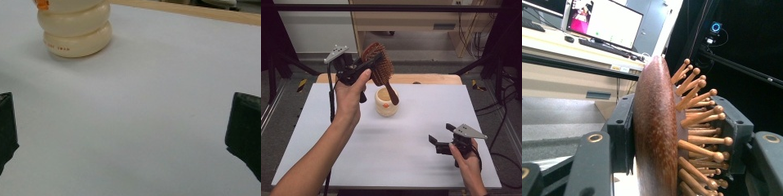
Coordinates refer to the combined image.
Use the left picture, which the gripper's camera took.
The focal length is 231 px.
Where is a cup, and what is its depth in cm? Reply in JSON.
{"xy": [72, 12], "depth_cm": 28.1}
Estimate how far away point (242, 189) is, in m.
0.164
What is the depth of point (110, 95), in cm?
25.7
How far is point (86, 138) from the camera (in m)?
0.216
